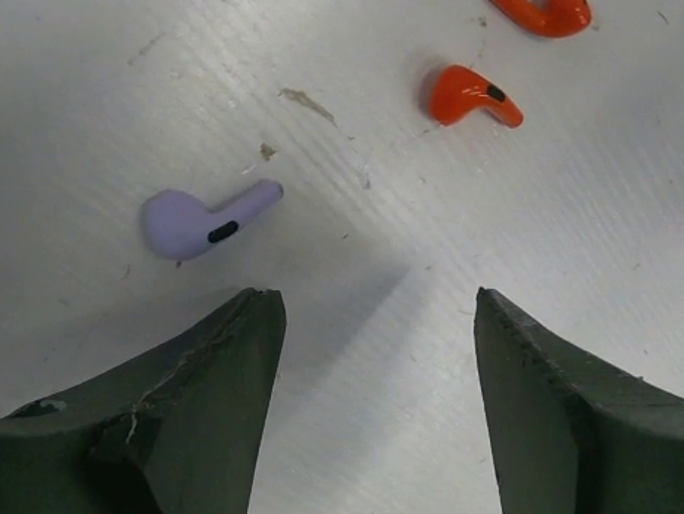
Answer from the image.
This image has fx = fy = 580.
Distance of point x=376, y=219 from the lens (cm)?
16.3cm.
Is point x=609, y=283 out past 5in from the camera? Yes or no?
Yes.
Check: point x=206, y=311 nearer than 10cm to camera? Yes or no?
No.
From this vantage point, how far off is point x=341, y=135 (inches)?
6.0in.
